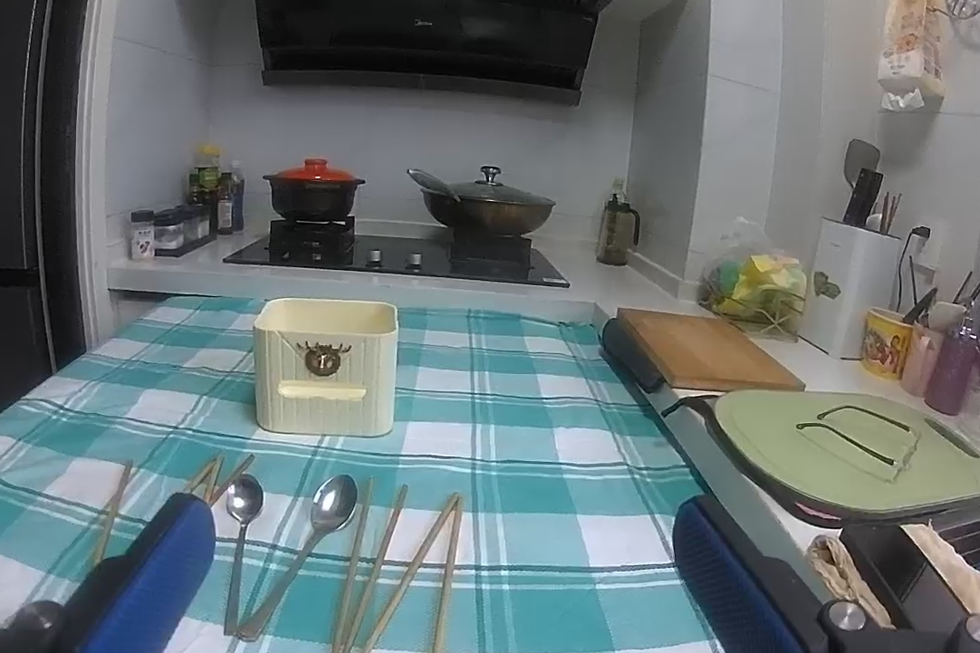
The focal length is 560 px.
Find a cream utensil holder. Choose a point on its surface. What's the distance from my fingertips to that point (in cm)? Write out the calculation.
Where the fingertips would meet: at (446, 484), depth ≈ 12.9 cm
Cream utensil holder: at (322, 356), depth ≈ 58.9 cm
Ahead = object depth - fingertip depth = 58.9 - 12.9 = 46.0 cm
Right of the fingertips ≈ -12.8 cm
Down from the fingertips ≈ -1.0 cm
Straight-line distance = √(ahead² + right² + down²) = √(46.0² + (-12.8)² + (-1.0)²) = 47.8 cm
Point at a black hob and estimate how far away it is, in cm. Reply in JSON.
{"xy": [302, 246], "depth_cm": 128.0}
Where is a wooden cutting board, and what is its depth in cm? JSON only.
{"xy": [695, 352], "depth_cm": 75.6}
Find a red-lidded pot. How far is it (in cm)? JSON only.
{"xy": [312, 188], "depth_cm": 124.2}
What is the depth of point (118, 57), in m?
0.943
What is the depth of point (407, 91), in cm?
149.1
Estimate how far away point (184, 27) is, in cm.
120.3
